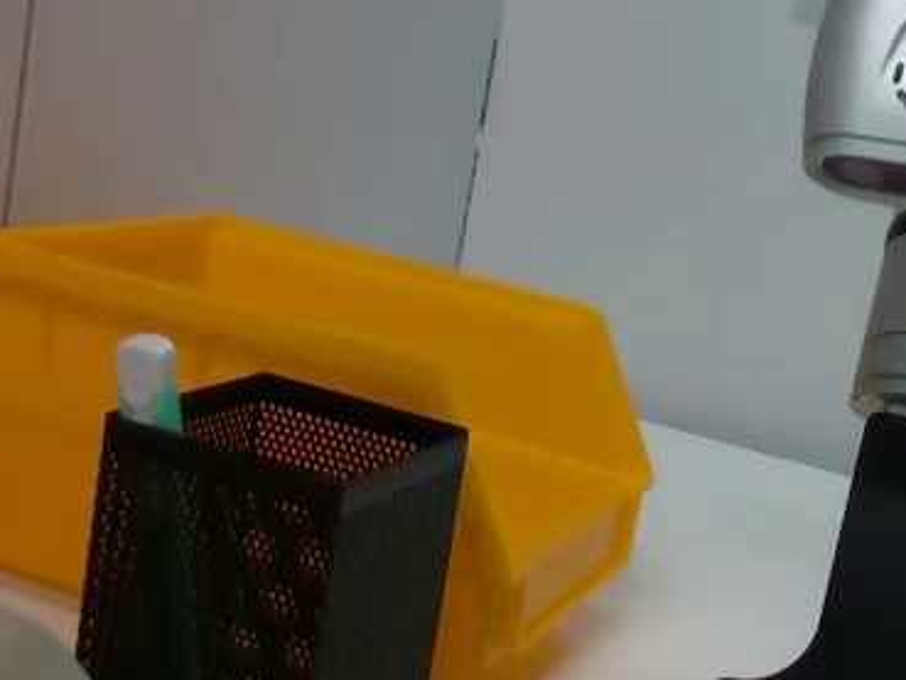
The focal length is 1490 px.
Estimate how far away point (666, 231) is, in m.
0.913
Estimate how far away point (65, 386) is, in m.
0.510
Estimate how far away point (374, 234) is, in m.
0.846
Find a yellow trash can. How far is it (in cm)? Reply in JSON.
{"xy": [494, 359], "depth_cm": 58.6}
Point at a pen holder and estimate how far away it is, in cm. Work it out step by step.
Pixel: (271, 543)
Edge pixels: (85, 592), (433, 640)
Apparent size = sqrt((433 - 85)^2 + (640 - 592)^2) = 351 px
Physical size ≈ 9.4 cm
Depth = focal length * physical size / apparent size = 1490 * 9.4 / 351 = 39.9 cm
